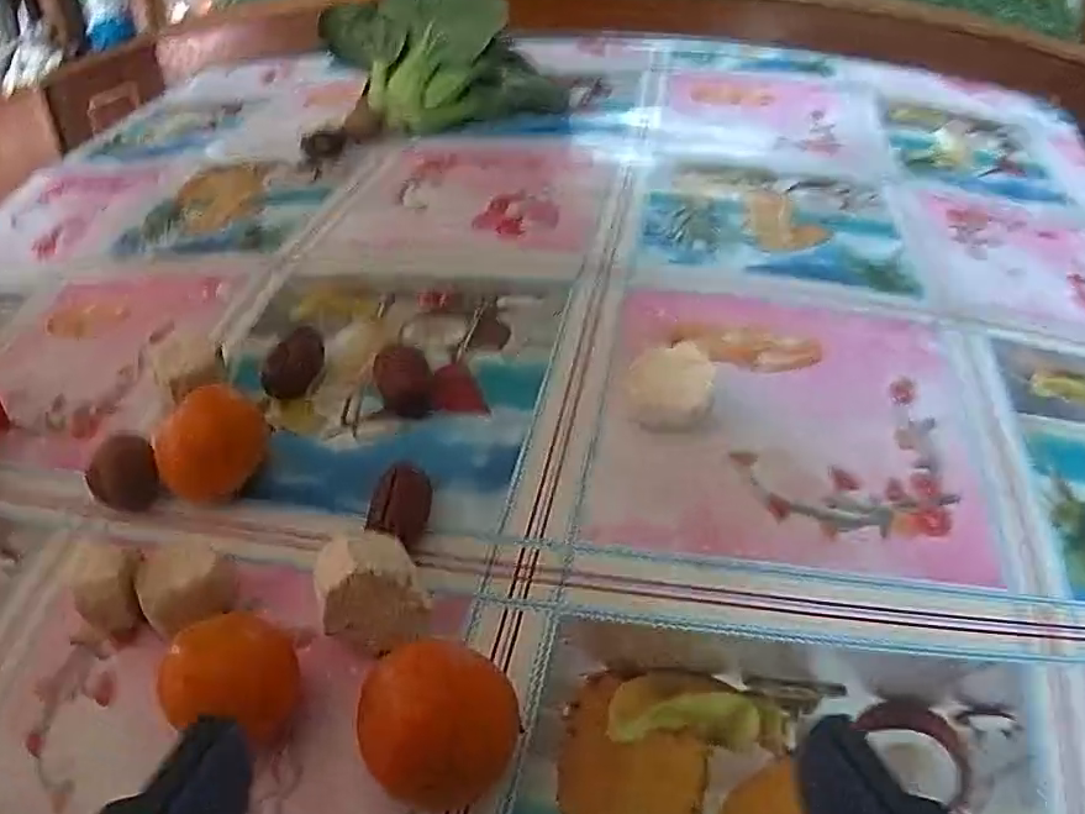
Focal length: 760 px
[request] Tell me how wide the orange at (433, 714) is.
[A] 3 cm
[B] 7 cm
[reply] [A]
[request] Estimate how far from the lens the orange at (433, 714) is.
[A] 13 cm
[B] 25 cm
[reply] [A]
